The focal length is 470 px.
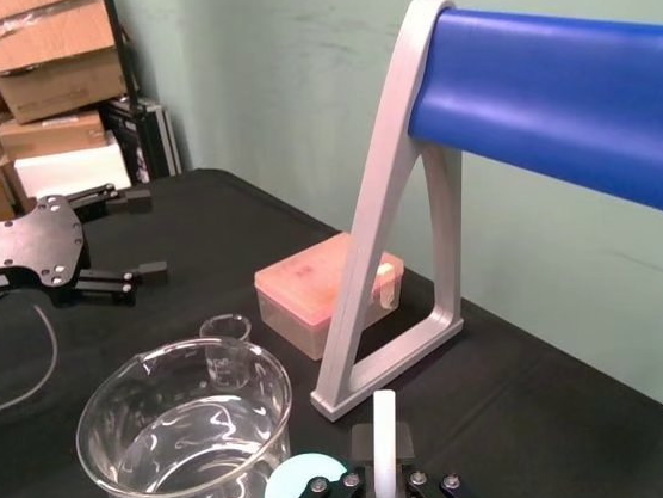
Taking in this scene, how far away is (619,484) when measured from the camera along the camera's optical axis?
294 mm

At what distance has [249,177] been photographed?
4.417 ft

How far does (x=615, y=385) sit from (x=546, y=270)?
34.5cm

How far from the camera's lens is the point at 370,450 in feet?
0.496

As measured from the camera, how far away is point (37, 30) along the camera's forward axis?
142.9cm

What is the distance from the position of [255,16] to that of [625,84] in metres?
1.000

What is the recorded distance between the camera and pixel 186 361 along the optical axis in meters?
0.261

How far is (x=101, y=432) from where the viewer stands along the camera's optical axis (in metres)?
0.220

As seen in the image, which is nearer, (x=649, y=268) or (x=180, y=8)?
(x=649, y=268)

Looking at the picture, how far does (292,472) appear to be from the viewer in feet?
0.604

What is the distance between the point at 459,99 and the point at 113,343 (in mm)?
360

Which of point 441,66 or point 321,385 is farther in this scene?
point 321,385

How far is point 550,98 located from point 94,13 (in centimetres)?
164.4

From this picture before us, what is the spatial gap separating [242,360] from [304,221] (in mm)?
377

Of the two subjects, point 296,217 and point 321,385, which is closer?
point 321,385

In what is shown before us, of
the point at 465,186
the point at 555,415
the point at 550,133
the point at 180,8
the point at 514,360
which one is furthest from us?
the point at 180,8

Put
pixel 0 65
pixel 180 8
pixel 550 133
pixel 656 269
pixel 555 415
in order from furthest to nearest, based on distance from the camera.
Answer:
pixel 0 65
pixel 180 8
pixel 656 269
pixel 555 415
pixel 550 133

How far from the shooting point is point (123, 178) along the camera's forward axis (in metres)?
1.583

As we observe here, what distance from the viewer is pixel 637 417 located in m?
0.339

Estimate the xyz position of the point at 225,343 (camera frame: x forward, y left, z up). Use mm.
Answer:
(258, 58, -52)

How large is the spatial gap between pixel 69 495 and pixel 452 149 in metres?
0.337

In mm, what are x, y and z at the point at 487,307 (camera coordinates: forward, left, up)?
(806, -272, -102)

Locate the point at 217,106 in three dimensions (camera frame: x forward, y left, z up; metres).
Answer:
(1.342, 0.317, 0.396)
